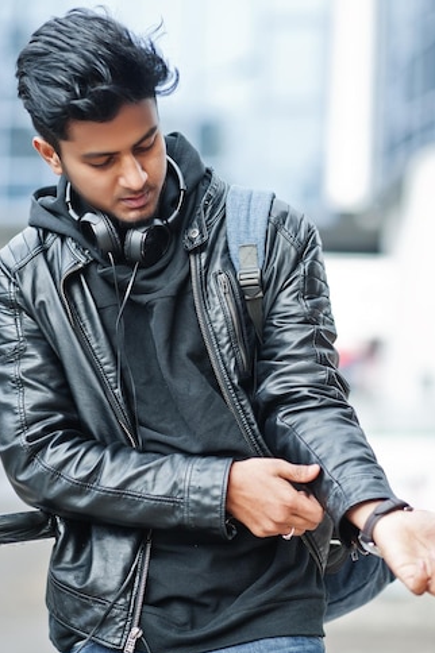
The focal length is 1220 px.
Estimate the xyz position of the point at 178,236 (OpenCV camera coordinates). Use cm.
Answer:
(-7, -17, 233)

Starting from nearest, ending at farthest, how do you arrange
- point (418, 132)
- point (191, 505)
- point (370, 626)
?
point (191, 505) < point (370, 626) < point (418, 132)

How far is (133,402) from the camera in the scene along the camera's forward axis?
2.31m

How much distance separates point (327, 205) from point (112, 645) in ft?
101

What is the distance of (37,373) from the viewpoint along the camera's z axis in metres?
2.32

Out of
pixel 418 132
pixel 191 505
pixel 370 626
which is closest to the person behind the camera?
pixel 191 505

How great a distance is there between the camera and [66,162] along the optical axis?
2341 mm

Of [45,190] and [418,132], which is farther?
[418,132]

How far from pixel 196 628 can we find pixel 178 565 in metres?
0.12

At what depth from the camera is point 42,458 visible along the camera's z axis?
226 cm

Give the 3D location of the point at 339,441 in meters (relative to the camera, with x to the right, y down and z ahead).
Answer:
(0.22, 0.21, 2.16)

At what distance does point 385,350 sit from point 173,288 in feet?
96.0

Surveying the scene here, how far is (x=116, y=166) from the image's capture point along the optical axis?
7.52 feet

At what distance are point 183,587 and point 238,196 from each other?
2.47 feet

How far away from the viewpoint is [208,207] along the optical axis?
2373 mm

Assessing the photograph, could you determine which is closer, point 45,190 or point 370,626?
point 45,190

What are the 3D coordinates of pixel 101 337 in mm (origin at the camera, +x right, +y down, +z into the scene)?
(-219, 22, 2302)

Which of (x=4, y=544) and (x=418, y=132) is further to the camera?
(x=418, y=132)

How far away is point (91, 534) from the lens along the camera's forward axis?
2321 millimetres

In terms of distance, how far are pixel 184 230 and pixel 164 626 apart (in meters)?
0.74

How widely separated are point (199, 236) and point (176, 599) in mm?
675

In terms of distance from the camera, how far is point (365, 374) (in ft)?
107

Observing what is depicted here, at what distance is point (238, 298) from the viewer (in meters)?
2.28
